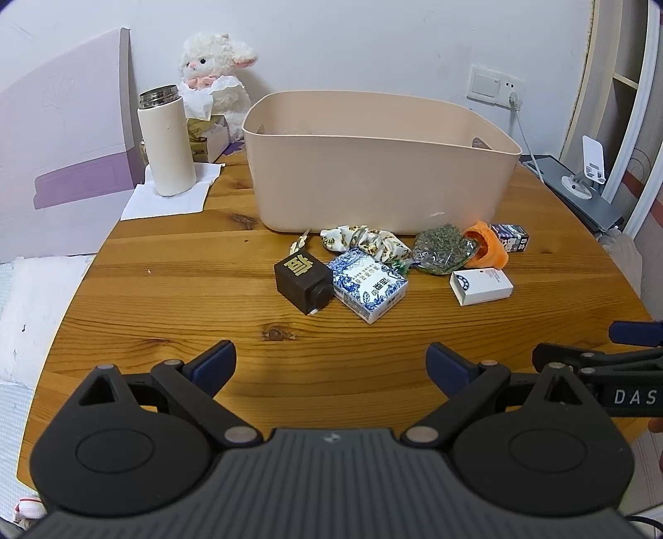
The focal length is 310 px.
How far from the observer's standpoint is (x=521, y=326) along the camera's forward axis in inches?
9.88

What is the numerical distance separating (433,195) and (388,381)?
0.592 ft

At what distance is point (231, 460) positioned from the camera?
50 mm

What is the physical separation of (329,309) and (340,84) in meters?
0.552

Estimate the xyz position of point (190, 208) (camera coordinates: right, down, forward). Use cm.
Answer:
(-18.5, -8.0, 36.8)

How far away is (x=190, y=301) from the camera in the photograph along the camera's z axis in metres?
0.261

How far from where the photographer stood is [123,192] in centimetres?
57.7

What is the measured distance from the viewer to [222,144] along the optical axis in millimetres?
494

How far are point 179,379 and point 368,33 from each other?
0.697 meters

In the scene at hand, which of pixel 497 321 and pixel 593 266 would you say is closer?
pixel 497 321

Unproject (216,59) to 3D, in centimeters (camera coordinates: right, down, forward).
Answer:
(-21.0, -38.2, 43.9)

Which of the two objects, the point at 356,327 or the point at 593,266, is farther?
the point at 593,266

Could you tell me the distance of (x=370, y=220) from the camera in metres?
0.310

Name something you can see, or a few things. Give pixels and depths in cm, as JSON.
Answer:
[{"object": "table", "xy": [174, 290], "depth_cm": 27.0}, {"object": "beige bin", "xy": [381, 178], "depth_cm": 27.2}]

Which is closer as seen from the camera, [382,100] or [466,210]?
[466,210]

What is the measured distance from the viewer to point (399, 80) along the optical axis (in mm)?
593

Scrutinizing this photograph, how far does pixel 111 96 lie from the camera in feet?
1.480

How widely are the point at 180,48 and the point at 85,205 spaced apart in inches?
17.17
